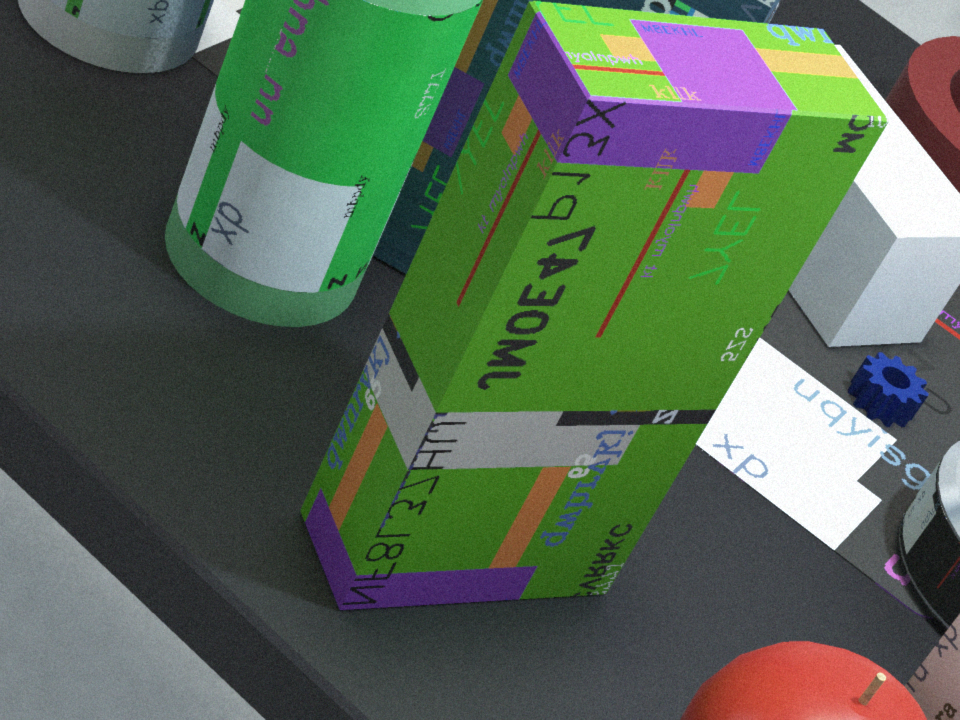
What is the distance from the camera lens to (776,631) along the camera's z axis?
0.664 m

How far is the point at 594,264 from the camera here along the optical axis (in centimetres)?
53.6

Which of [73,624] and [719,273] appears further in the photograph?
[73,624]

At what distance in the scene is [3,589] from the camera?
1.662 meters

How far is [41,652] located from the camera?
5.352 feet

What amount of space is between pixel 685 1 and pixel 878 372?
18.2 centimetres

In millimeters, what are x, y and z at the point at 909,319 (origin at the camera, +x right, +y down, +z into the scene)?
(155, -15, 789)

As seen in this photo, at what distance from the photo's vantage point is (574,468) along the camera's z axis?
0.595 m

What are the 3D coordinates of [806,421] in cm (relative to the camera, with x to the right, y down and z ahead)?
(11.1, 2.1, 74.6)

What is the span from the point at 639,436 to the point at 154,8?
0.250 m

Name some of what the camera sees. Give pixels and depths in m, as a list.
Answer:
- box (583,301): 0.545 m

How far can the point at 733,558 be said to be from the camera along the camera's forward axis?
0.681m

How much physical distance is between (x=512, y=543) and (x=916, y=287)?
23.4 centimetres

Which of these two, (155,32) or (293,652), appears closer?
(293,652)

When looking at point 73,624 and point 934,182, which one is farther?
point 73,624

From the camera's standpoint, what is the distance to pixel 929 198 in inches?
30.41

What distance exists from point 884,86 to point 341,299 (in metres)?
0.348

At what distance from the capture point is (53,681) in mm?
1616
